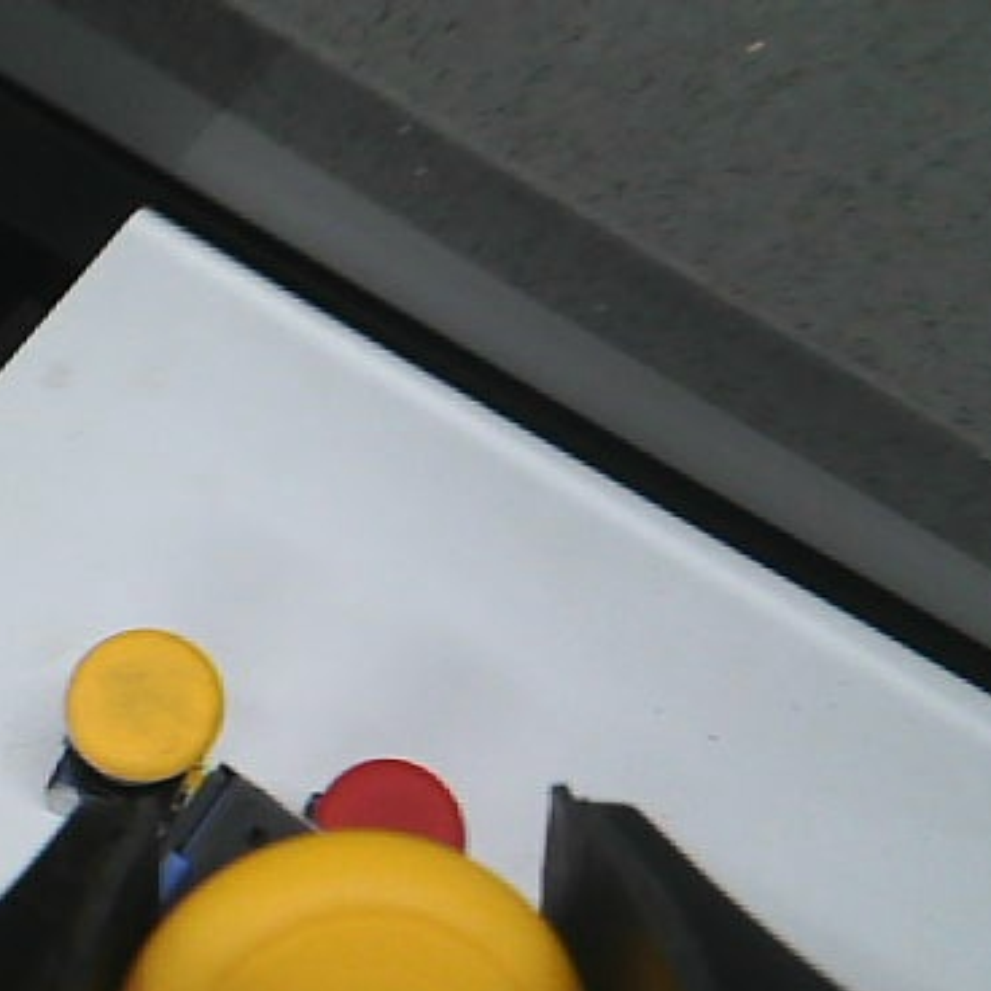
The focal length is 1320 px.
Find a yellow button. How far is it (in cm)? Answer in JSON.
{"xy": [146, 693], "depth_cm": 31.3}
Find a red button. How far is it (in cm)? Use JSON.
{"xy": [381, 793], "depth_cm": 31.7}
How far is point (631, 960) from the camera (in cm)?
10.0
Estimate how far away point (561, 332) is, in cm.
42.2
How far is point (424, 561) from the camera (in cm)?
42.9
